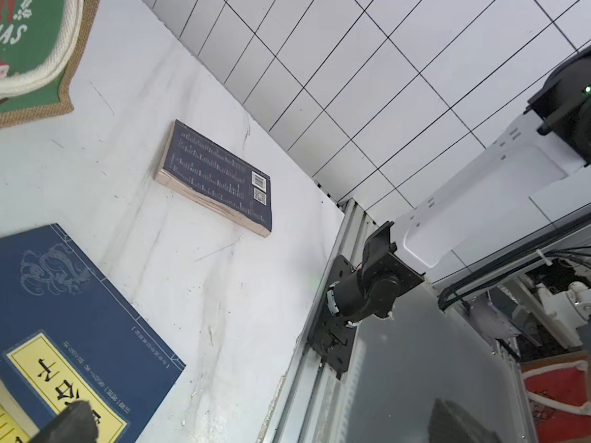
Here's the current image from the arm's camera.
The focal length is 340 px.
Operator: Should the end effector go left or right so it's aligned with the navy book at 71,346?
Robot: My answer: left.
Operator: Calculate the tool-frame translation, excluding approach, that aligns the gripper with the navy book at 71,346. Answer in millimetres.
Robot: You'd move 143 mm left and 112 mm down.
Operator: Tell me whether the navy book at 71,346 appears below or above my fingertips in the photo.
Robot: In the photo, the navy book at 71,346 is above the fingertips.
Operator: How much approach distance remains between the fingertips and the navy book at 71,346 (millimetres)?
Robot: 133 mm.
